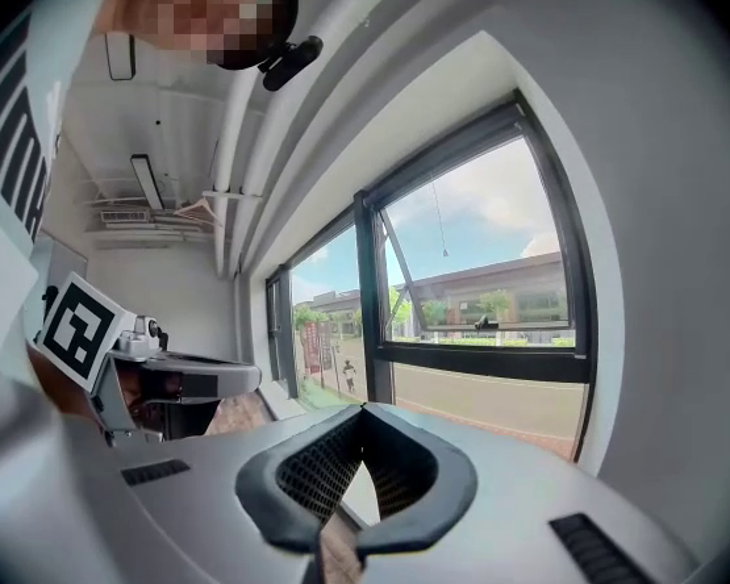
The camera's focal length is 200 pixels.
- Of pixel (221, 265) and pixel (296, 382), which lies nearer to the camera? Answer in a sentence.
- Depth-wise, of pixel (221, 265) and pixel (296, 382), the nearer is pixel (296, 382).
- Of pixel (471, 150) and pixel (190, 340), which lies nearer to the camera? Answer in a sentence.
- Depth-wise, of pixel (471, 150) and pixel (190, 340), the nearer is pixel (471, 150).
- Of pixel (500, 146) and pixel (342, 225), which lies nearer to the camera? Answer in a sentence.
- Depth-wise, of pixel (500, 146) and pixel (342, 225), the nearer is pixel (500, 146).
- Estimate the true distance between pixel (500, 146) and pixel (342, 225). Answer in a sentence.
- distance from pixel (500, 146) to pixel (342, 225) is roughly 3.4 ft
